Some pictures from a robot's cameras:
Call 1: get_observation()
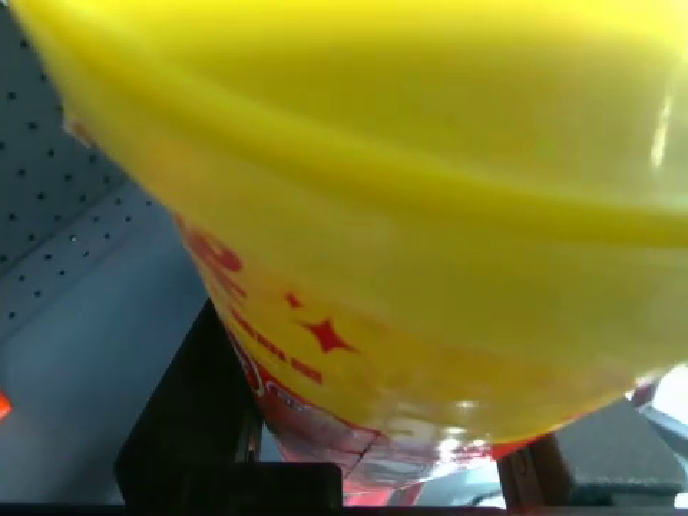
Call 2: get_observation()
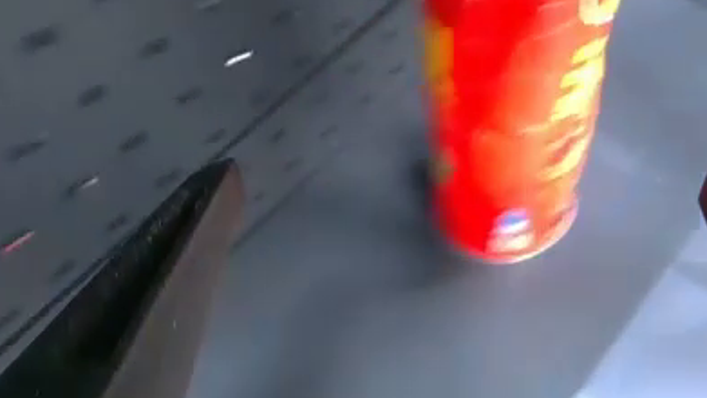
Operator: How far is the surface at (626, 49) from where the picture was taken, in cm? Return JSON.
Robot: {"result_cm": 30.9}
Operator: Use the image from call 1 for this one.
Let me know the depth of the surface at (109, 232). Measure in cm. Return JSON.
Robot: {"result_cm": 42.5}
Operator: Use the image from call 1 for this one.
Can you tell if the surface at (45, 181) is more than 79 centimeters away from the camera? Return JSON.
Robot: {"result": false}
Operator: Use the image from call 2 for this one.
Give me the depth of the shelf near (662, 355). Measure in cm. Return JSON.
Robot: {"result_cm": 23.1}
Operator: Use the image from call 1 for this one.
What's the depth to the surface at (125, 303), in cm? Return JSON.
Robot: {"result_cm": 39.6}
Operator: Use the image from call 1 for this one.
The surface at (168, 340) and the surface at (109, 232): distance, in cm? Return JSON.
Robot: {"result_cm": 12.7}
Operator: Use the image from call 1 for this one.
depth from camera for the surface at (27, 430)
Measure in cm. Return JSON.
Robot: {"result_cm": 33.5}
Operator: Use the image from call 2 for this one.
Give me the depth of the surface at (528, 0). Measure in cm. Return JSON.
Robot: {"result_cm": 15.6}
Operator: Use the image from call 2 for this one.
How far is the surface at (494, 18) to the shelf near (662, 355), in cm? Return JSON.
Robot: {"result_cm": 16.1}
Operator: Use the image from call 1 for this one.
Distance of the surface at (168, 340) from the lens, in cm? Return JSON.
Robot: {"result_cm": 37.5}
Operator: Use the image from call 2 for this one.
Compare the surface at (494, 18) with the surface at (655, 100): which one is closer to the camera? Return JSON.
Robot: {"result": "surface at (494, 18)"}
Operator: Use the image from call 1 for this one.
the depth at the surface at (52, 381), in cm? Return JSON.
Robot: {"result_cm": 35.7}
